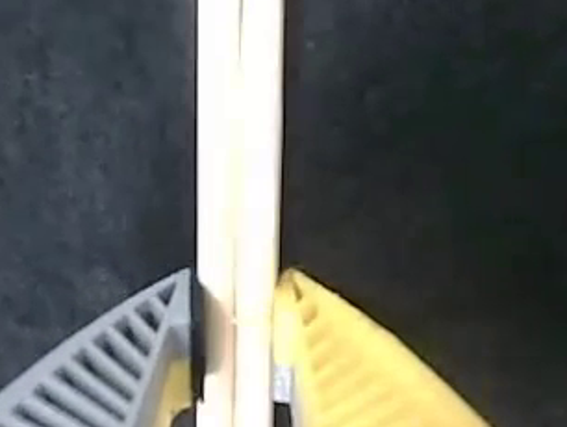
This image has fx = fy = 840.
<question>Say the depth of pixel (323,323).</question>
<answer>11.9 cm.</answer>
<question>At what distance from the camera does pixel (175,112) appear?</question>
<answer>13.3 cm.</answer>
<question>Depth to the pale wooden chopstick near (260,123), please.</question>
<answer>13.1 cm.</answer>
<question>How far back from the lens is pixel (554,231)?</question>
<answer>13.8 cm.</answer>
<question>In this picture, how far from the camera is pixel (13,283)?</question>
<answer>14.6 cm.</answer>
